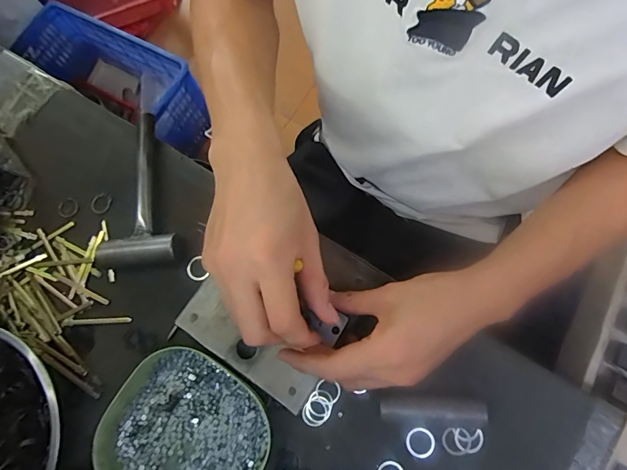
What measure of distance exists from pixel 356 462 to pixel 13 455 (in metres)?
0.297

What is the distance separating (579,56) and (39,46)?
151.2 centimetres

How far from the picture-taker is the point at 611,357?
1.553ft

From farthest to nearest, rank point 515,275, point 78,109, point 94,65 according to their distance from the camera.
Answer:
point 94,65, point 78,109, point 515,275

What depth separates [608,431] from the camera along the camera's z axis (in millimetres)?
343

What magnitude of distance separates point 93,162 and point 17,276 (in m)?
0.144

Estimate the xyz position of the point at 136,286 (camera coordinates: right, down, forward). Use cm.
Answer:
(-18.5, 5.4, 43.5)

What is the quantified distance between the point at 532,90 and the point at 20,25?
1.521 m

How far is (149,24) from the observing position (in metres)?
1.498

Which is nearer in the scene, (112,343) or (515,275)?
(515,275)

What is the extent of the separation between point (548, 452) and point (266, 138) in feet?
1.205

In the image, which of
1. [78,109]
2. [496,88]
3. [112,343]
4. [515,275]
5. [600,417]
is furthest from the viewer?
[78,109]

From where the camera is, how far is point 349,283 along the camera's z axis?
15.23 inches

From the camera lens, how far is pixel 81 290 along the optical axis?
17.16 inches

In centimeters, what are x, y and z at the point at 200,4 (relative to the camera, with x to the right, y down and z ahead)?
(-10.6, -21.9, 38.8)

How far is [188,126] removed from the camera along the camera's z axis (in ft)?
3.837

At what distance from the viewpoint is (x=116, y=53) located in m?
1.434

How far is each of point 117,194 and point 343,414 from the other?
33.8cm

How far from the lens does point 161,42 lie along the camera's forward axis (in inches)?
58.70

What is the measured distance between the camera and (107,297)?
0.434m

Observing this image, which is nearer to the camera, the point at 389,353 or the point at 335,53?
the point at 389,353

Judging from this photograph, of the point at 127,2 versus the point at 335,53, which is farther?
the point at 127,2

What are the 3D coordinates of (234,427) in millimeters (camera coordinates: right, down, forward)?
(-74, 181, 383)
